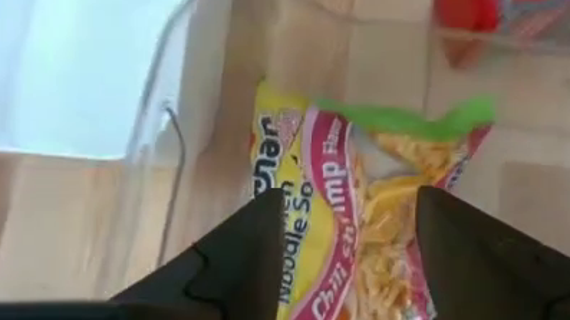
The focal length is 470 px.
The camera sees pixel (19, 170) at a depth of 27.0 cm.
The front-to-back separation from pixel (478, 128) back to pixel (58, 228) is 6.6 cm.
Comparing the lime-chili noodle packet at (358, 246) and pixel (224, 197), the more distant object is pixel (224, 197).
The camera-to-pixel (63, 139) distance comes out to 26.3 cm.
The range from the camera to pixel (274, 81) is 26.0 cm.
